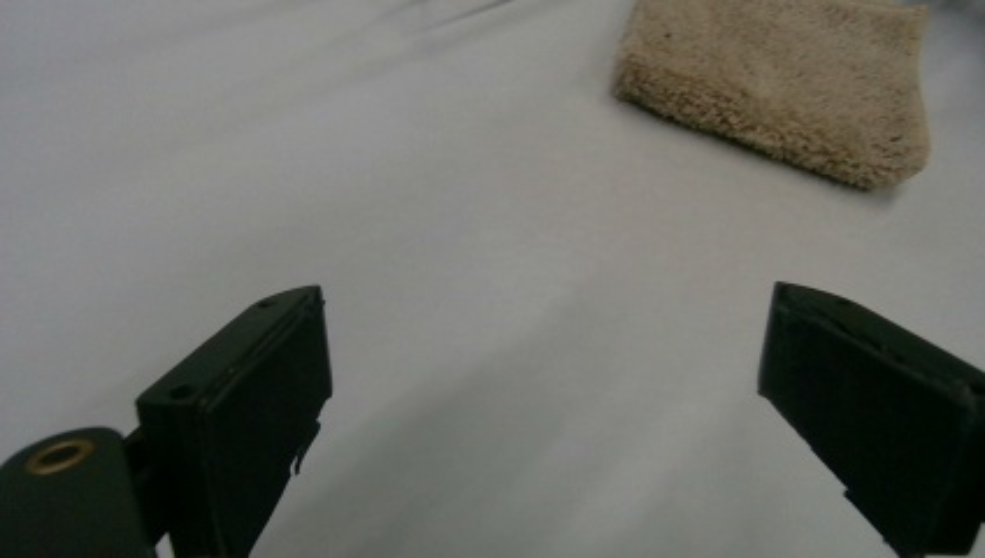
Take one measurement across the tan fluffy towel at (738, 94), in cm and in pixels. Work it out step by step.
Physical size ≈ 13.2 cm
Edge pixels: (616, 94), (918, 94)
Size in pixels = 918 - 616 = 302 px
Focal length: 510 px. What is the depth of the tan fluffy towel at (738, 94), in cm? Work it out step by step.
Depth = focal length * physical size / size in pixels = 510 * 13.2 / 302 = 22.3 cm
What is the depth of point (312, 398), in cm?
8.8
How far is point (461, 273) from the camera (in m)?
0.161
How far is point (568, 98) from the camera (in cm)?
21.6
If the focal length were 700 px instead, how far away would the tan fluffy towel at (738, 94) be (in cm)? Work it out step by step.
Depth = focal length * physical size / size in pixels = 700 * 13.2 / 302 = 30.6 cm
